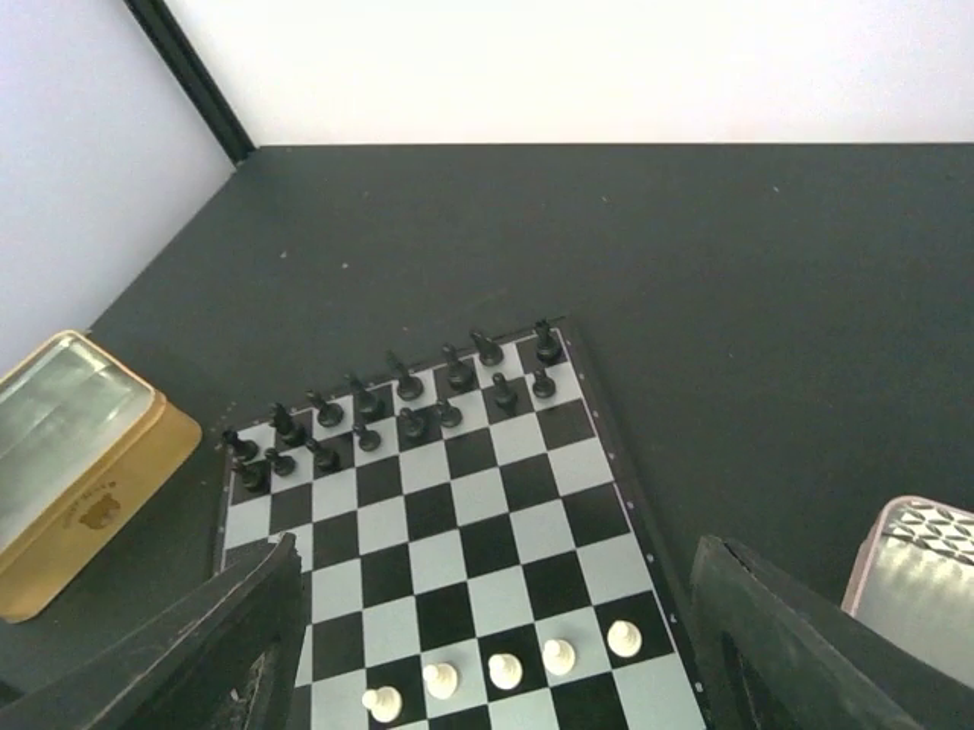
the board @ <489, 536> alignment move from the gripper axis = 0.2 cm left, then 16.6 cm down
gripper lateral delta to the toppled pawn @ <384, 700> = 5.4 cm left
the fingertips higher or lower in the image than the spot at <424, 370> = lower
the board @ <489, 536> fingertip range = 25.6 cm
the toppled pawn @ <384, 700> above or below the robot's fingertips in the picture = below
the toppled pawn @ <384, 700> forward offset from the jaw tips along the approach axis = 12.2 cm
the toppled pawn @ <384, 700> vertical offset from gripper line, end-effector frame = 21.0 cm down
